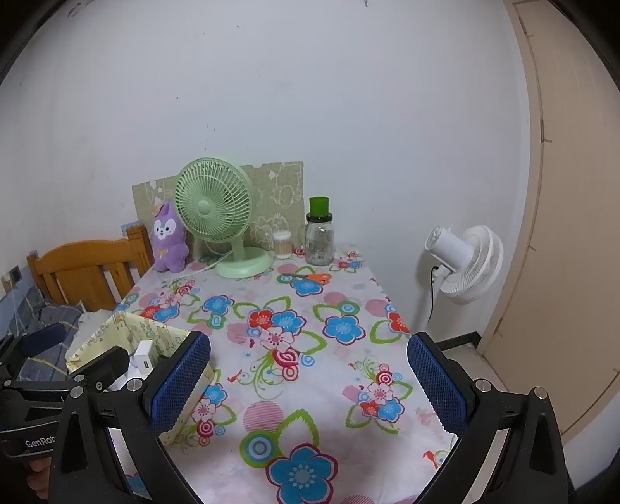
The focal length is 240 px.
Between pixel <157, 185> and the box at pixel <155, 333>, the distance is fifty-six centimetres.
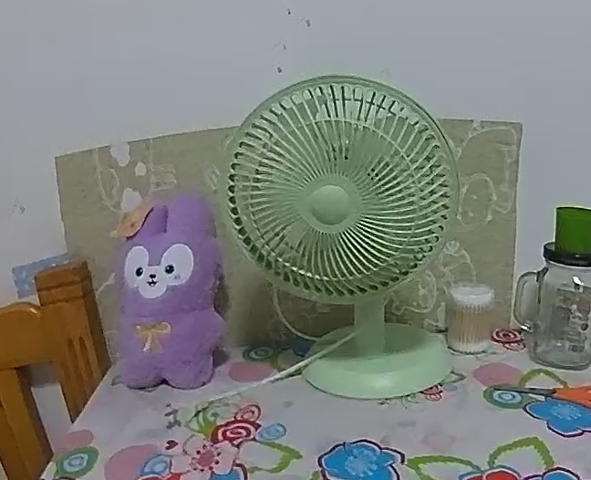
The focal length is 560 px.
Between pixel <29, 152> and the table at pixel <513, 440>, the distance is sixty-nine centimetres.
